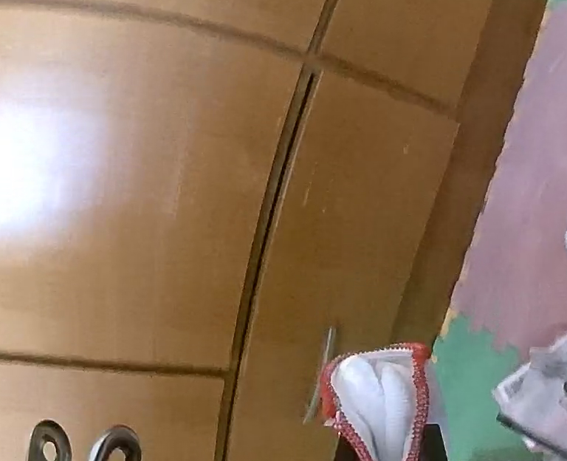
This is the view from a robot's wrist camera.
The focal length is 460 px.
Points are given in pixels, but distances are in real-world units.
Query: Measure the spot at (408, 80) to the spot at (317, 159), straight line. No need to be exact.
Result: ~0.15m
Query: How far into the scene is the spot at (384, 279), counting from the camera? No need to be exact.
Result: ~0.58m
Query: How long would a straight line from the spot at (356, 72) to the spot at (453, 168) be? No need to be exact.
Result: ~0.21m
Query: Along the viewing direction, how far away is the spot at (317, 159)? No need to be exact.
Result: ~0.52m
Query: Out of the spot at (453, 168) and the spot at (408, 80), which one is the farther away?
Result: the spot at (453, 168)
